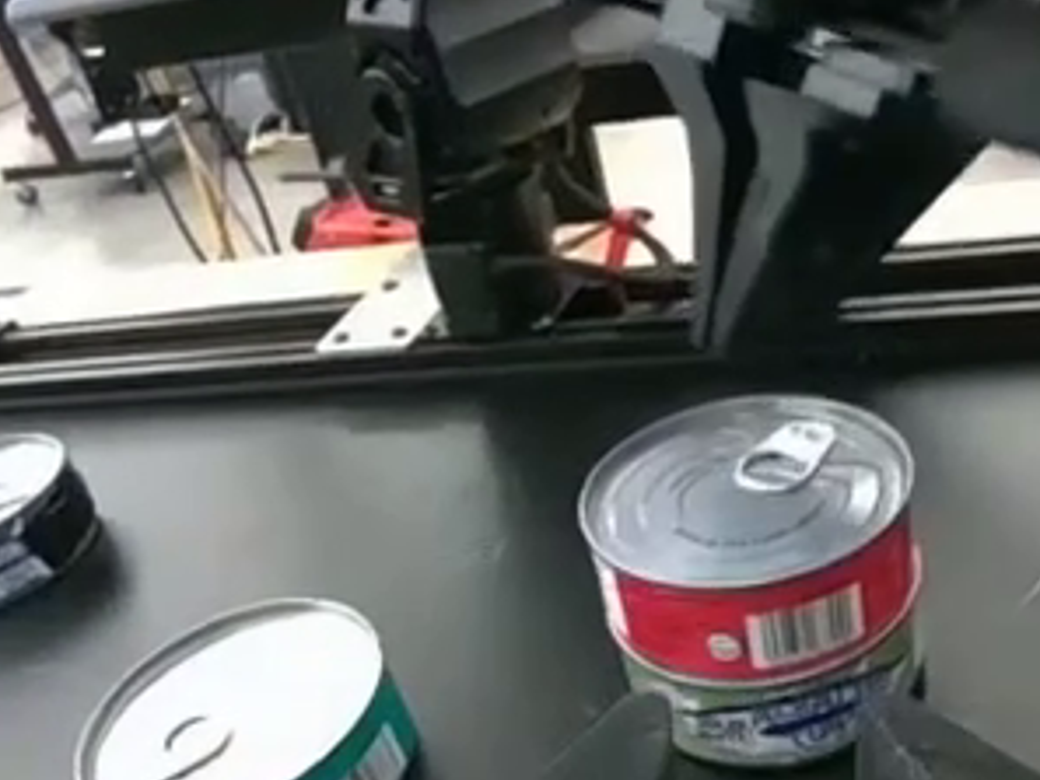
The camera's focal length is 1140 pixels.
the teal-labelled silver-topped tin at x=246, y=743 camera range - 0.301 m.
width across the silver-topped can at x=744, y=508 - 0.076 m.
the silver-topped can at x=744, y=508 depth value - 0.272 m.
